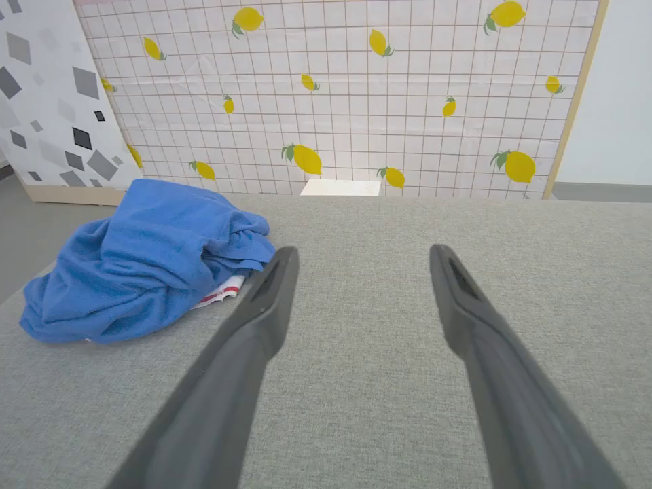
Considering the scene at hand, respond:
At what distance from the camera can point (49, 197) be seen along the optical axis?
4.185 ft

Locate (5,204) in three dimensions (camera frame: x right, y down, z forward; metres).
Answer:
(-1.273, -0.158, 1.351)

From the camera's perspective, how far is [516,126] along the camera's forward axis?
2.560ft

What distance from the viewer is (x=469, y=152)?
0.846 metres

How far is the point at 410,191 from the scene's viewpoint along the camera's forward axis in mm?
947

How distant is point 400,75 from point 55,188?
1270mm

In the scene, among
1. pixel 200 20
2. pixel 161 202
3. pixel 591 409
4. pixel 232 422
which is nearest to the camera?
pixel 232 422

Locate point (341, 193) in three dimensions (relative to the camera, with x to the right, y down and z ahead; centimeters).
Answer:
(4.4, -14.7, 93.1)

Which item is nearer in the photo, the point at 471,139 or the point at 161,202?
the point at 161,202

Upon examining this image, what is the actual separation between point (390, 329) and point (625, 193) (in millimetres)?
1193

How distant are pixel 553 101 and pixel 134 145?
118.3 cm

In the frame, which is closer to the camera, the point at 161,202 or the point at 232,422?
the point at 232,422

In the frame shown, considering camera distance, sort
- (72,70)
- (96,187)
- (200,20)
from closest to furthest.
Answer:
(200,20) → (72,70) → (96,187)

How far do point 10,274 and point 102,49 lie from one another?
0.697 metres

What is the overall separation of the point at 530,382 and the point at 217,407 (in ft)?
0.191

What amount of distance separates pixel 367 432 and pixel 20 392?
0.257m

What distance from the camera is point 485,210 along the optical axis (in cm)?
39.0

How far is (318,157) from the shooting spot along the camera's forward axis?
95.0 cm

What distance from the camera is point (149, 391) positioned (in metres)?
0.241

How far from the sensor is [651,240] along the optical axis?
316 mm

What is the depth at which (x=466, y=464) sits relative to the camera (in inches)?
7.16

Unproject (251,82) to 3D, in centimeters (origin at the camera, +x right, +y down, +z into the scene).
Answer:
(-19.3, -42.4, 86.1)
